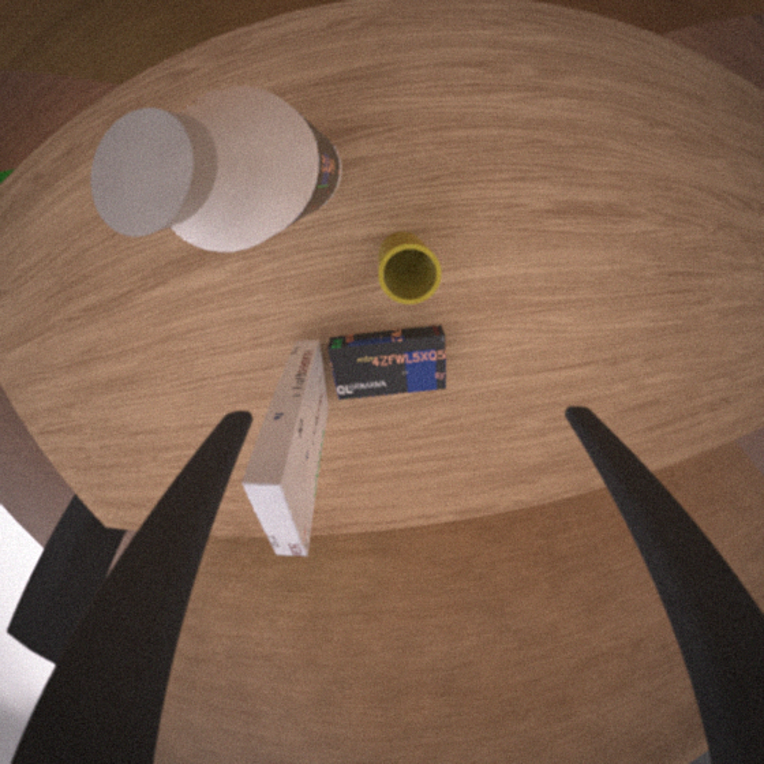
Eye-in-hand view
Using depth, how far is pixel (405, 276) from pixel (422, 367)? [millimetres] 70
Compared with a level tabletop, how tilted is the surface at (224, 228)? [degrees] 62
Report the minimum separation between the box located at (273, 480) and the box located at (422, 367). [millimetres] 9
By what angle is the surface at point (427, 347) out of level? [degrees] 0
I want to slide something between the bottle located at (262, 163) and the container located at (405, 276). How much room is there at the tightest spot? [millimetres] 45
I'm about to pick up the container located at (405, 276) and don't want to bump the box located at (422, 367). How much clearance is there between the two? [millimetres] 40
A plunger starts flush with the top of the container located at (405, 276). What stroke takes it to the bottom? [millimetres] 53
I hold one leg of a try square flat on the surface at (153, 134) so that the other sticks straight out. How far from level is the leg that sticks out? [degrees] 90
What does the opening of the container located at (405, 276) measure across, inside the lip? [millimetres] 30
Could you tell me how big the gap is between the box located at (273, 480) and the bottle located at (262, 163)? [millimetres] 96
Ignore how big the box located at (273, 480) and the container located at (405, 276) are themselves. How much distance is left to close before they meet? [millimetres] 74
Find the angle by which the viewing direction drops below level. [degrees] 57
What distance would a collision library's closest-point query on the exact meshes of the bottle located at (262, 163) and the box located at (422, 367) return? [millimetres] 95
